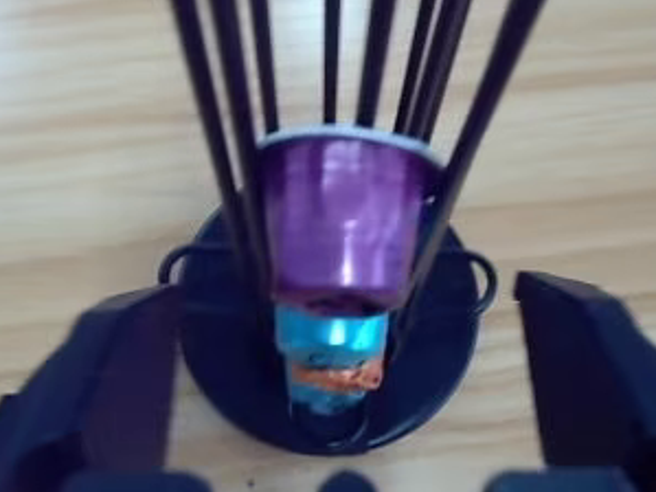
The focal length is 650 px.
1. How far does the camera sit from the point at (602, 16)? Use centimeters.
30.0
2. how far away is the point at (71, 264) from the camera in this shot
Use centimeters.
24.6
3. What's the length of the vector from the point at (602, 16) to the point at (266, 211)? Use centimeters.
25.0
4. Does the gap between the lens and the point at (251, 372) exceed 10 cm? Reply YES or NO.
YES
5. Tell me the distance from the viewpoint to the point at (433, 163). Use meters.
0.106
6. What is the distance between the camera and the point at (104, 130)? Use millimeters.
269
